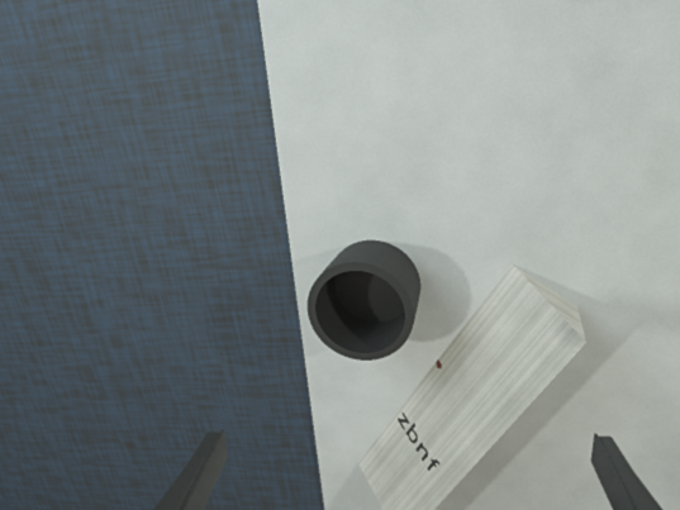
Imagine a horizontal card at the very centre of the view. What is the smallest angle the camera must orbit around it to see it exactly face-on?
26°

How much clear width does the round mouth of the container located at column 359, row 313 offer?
4.2 centimetres

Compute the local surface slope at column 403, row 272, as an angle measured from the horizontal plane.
88°

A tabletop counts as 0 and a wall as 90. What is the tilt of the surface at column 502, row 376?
44°

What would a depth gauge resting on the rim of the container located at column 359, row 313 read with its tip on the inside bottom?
3.0 centimetres

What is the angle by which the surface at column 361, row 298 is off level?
0°

